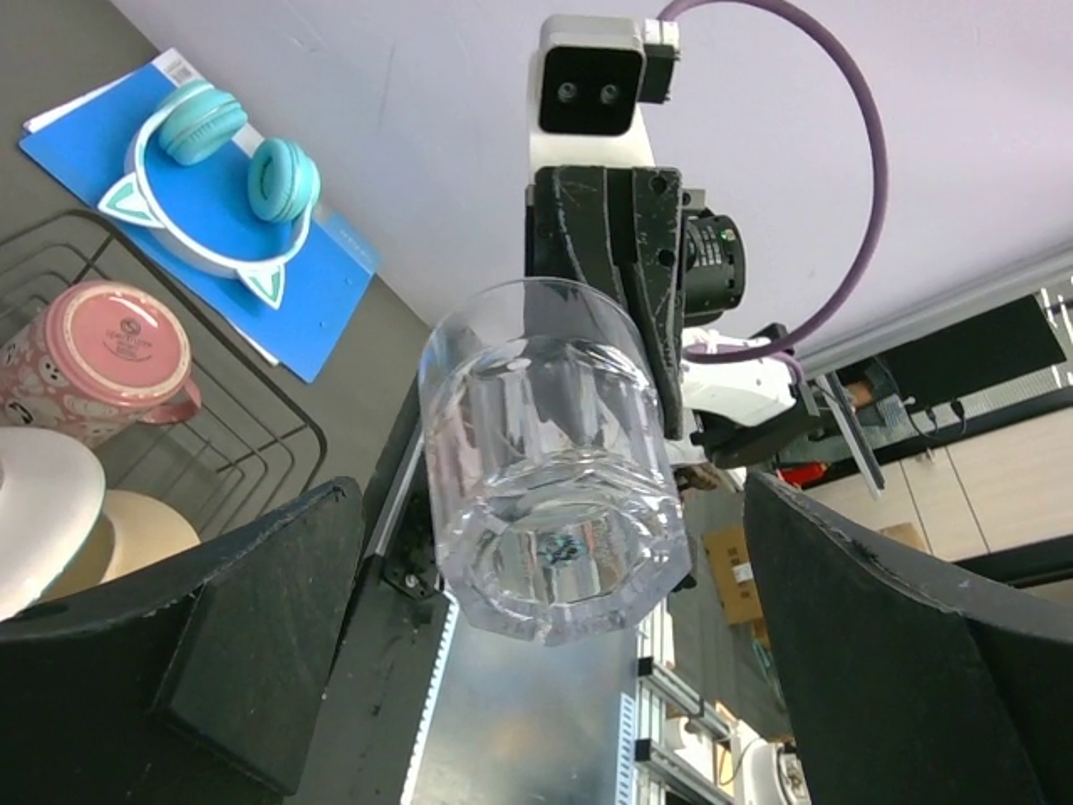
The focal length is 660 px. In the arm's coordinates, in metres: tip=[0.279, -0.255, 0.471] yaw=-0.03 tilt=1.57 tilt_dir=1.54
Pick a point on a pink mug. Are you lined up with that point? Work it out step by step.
Pink mug: pixel (98, 364)
Spot straight below the gripper: (485, 516)
Offset right in the image ≈ -0.058 m
Offset up in the image ≈ 0.185 m
Image right, in the arm's axes = (cos(yaw), sin(yaw)) = (cos(-0.03), sin(-0.03)) = (1.000, -0.030)
Image up, in the arm's axes = (-sin(yaw), cos(yaw)) = (0.030, 1.000)
Move = offset right × image right + offset up × image up = -0.058 × (1.000, -0.030) + 0.185 × (0.030, 1.000) = (-0.052, 0.187) m
Target = tip + move = (0.279, -0.255) + (-0.052, 0.187) = (0.227, -0.068) m
Distance to move = √((-0.052)² + 0.187²) = 0.194 m
Lined up (within 0.02 m)? 0.194 ≥ 0.02, so no
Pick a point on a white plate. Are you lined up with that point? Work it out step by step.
White plate: pixel (51, 473)
Spot straight below the gripper: (485, 516)
Offset right in the image ≈ -0.052 m
Offset up in the image ≈ 0.101 m
Image right, in the arm's axes = (cos(yaw), sin(yaw)) = (cos(-0.03), sin(-0.03)) = (1.000, -0.030)
Image up, in the arm's axes = (-sin(yaw), cos(yaw)) = (0.030, 1.000)
Move = offset right × image right + offset up × image up = -0.052 × (1.000, -0.030) + 0.101 × (0.030, 1.000) = (-0.049, 0.103) m
Target = tip + move = (0.279, -0.255) + (-0.049, 0.103) = (0.230, -0.152) m
Distance to move = √((-0.049)² + 0.103²) = 0.114 m
Lined up (within 0.02 m)? 0.114 ≥ 0.02, so no
